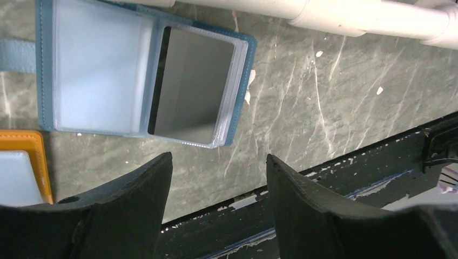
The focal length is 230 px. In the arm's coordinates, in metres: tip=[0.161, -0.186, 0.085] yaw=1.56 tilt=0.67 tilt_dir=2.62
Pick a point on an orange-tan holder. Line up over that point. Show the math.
Orange-tan holder: pixel (24, 140)
Going straight down, the gripper lands at: (197, 132)
Gap right in the image ≈ -0.125 m
Gap up in the image ≈ 0.003 m
Image right, in the arm's axes = (cos(yaw), sin(yaw)) = (cos(1.56), sin(1.56)) = (0.011, 1.000)
Image up, in the arm's axes = (-sin(yaw), cos(yaw)) = (-1.000, 0.011)
Move = gap right · image right + gap up · image up = -0.125 · (0.011, 1.000) + 0.003 · (-1.000, 0.011) = (-0.004, -0.125) m
New position = tip + move = (0.161, -0.186) + (-0.004, -0.125) = (0.157, -0.311) m
Length of the move = √((-0.004)² + (-0.125)²) = 0.125 m
Lined up before moving (within 0.02 m)? 0.125 ≥ 0.02, so no
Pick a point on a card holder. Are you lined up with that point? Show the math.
Card holder: pixel (128, 86)
Going straight down, the gripper lands at: (197, 132)
Gap right in the image ≈ -0.051 m
Gap up in the image ≈ 0.039 m
Image right, in the arm's axes = (cos(yaw), sin(yaw)) = (cos(1.56), sin(1.56)) = (0.011, 1.000)
Image up, in the arm's axes = (-sin(yaw), cos(yaw)) = (-1.000, 0.011)
Move = gap right · image right + gap up · image up = -0.051 · (0.011, 1.000) + 0.039 · (-1.000, 0.011) = (-0.040, -0.051) m
New position = tip + move = (0.161, -0.186) + (-0.040, -0.051) = (0.121, -0.237) m
Length of the move = √((-0.040)² + (-0.051)²) = 0.065 m
Lined up (within 0.02 m)? 0.065 ≥ 0.02, so no
